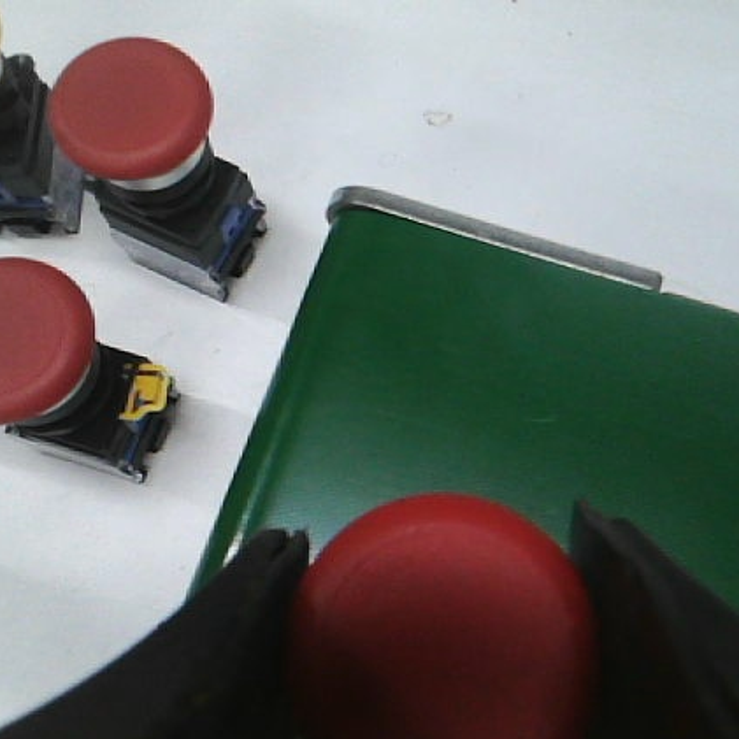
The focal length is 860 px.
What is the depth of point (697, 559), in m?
0.181
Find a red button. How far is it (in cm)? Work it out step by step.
Location: (2, 341)
Endpoints: (3, 258), (3, 423)
Span in the image = 423 - 258 = 165 px
True span ~ 3.7 cm
Distance = focal length * true span / span in the image = 860 * 3.7 / 165 = 19.3 cm
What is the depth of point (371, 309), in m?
0.196
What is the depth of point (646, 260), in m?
0.280
